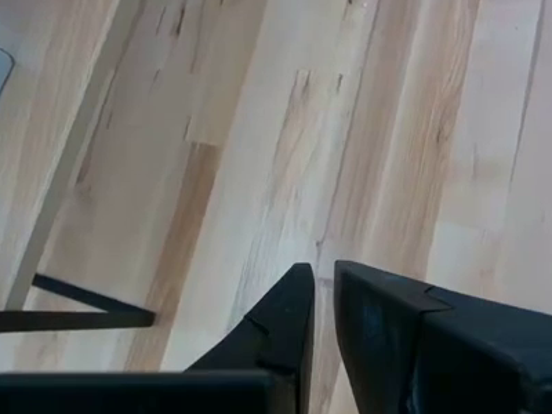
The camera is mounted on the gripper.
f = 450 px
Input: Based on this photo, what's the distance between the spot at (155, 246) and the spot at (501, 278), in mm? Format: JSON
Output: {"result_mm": 263}
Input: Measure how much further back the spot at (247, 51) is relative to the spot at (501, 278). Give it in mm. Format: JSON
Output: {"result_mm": 90}
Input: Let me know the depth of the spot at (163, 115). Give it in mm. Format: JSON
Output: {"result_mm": 398}
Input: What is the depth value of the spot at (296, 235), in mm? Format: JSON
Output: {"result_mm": 344}
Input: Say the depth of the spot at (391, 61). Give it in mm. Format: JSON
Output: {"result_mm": 358}
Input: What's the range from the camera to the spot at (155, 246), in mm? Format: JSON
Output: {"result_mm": 370}
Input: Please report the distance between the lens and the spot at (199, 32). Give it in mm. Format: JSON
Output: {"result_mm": 409}
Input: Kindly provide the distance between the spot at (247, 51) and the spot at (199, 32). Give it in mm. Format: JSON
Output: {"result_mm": 54}
